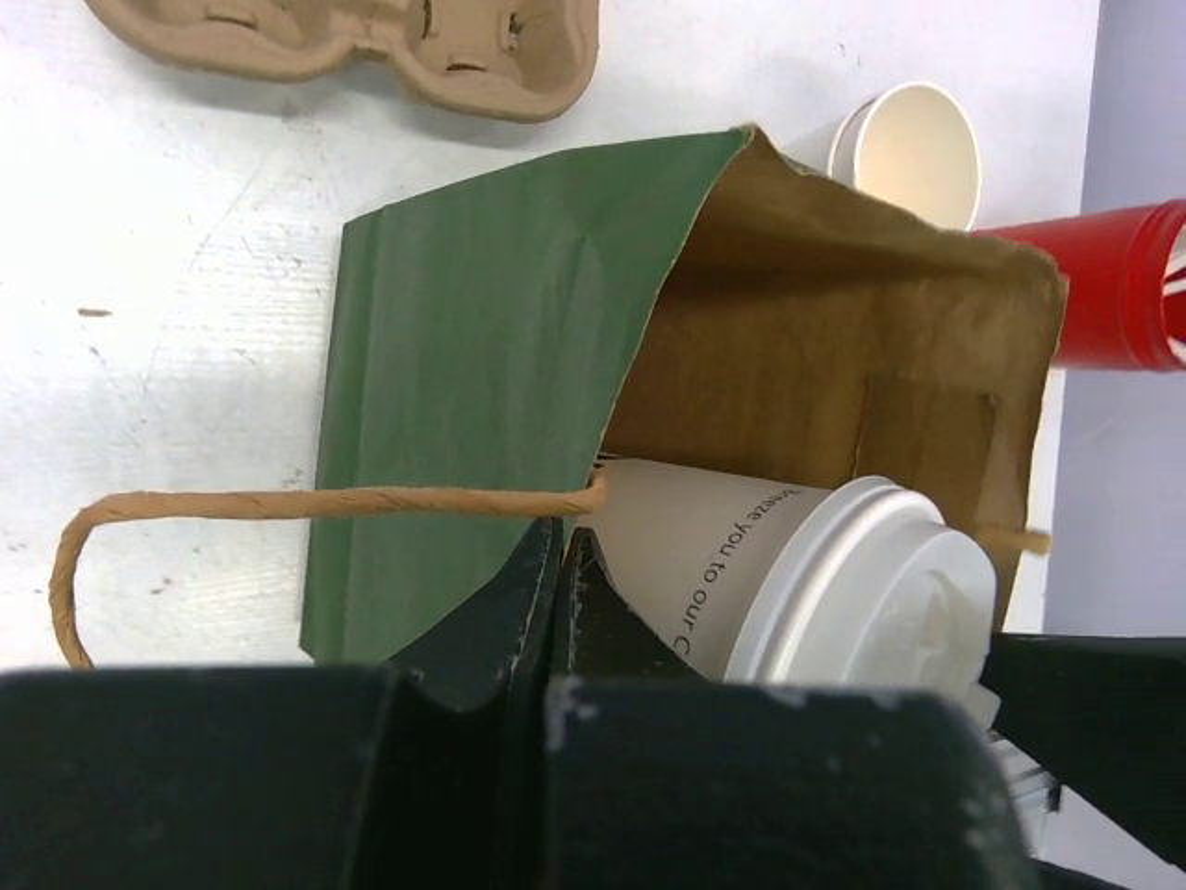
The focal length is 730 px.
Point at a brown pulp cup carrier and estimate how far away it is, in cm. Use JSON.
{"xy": [512, 60], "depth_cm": 37.3}
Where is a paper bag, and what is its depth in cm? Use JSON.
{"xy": [693, 301], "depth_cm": 27.0}
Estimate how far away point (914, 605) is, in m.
0.148
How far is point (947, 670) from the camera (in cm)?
16.5
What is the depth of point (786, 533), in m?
0.145
